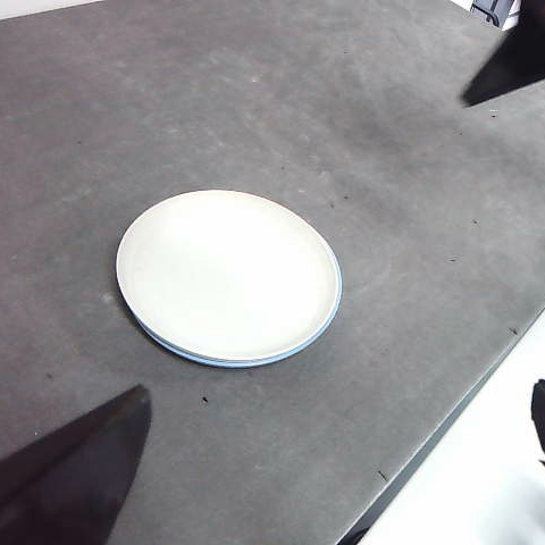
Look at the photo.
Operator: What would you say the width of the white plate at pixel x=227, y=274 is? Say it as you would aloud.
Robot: Twenty-one centimetres.
